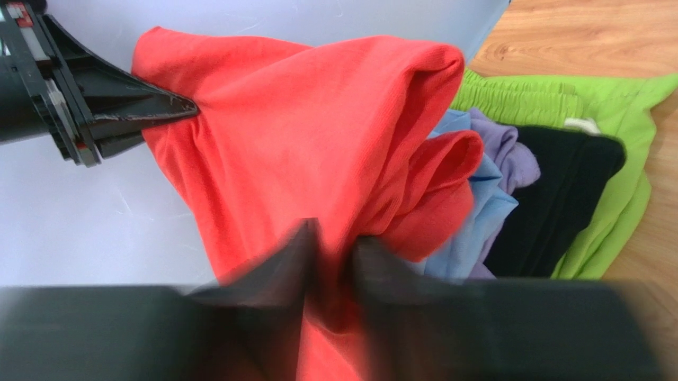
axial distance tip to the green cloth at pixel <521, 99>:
0.15 m
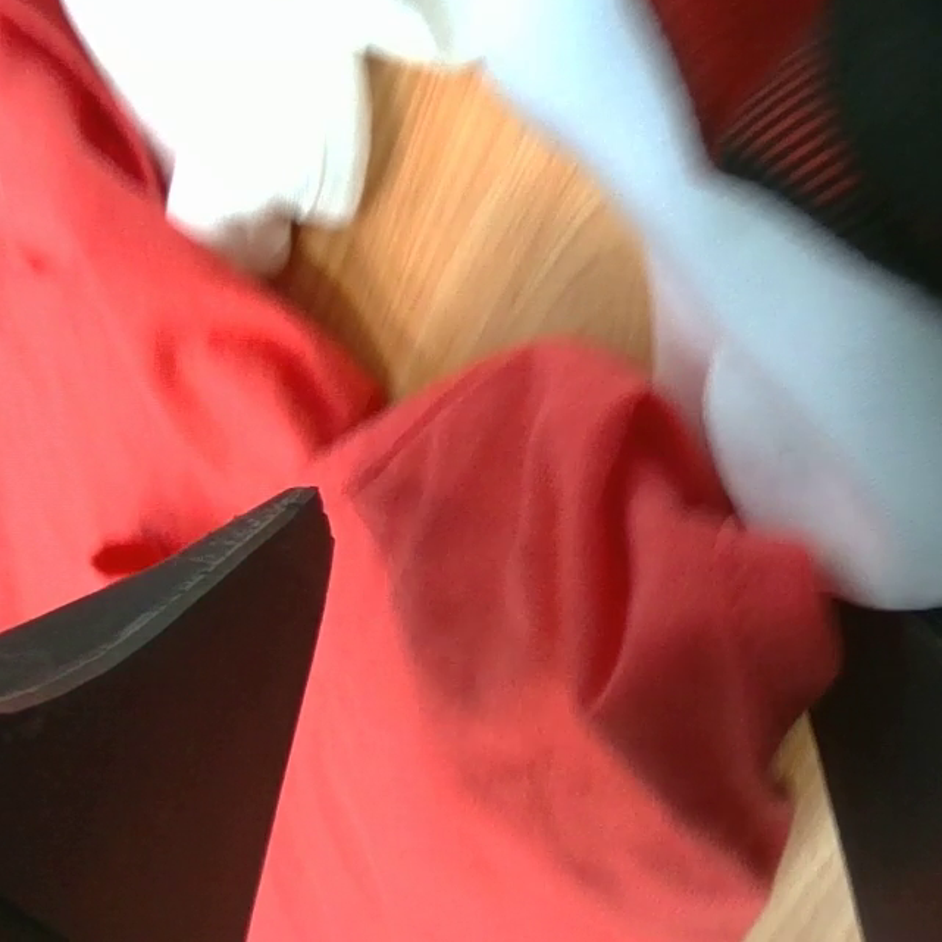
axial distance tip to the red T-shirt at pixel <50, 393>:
0.10 m
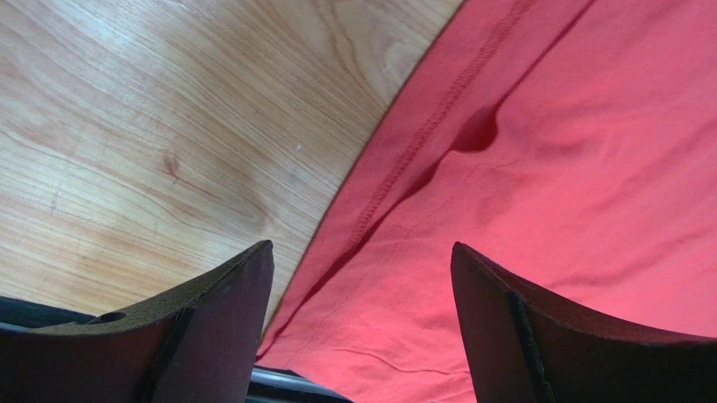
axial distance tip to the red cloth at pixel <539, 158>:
0.05 m
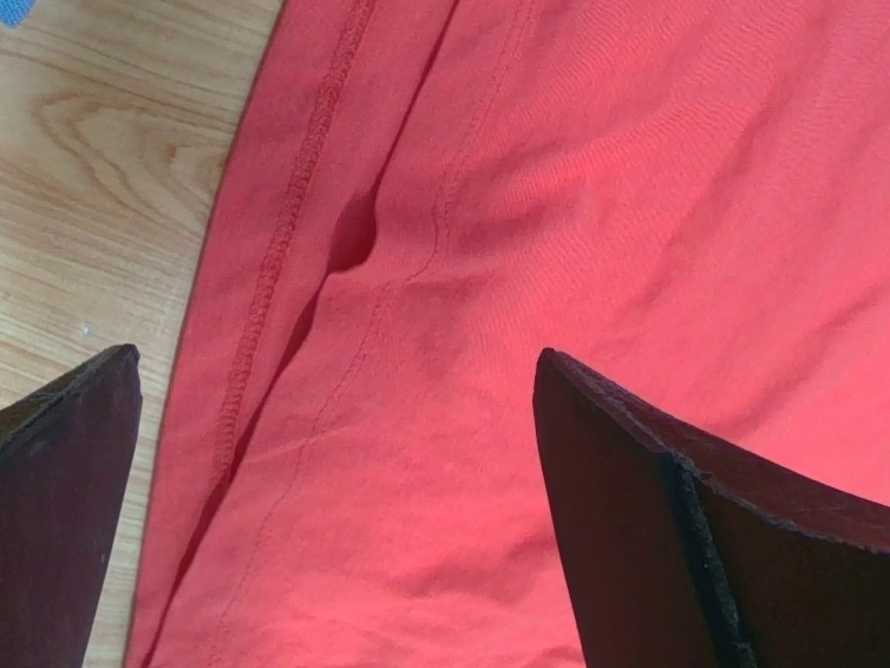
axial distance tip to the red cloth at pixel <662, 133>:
0.10 m
